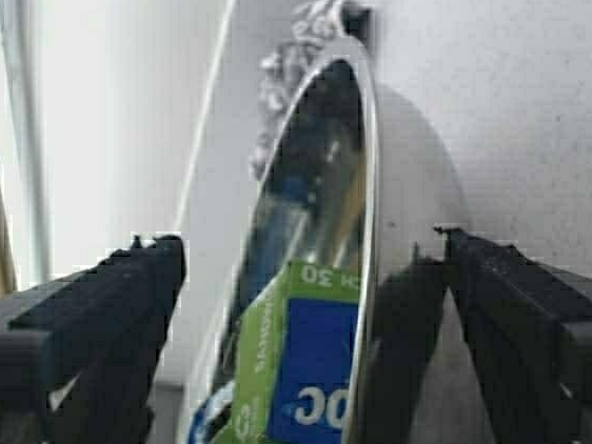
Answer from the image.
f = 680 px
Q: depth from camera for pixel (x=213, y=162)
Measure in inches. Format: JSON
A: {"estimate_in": 30.3}
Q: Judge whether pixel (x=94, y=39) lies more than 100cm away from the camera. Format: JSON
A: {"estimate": false}
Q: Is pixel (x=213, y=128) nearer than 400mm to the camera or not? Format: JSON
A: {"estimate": false}
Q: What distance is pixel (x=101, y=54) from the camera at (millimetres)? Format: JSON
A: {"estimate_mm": 663}
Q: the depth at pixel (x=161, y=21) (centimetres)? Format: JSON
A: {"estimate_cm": 61.9}
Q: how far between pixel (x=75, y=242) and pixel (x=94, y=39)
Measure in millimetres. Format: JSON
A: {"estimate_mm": 432}
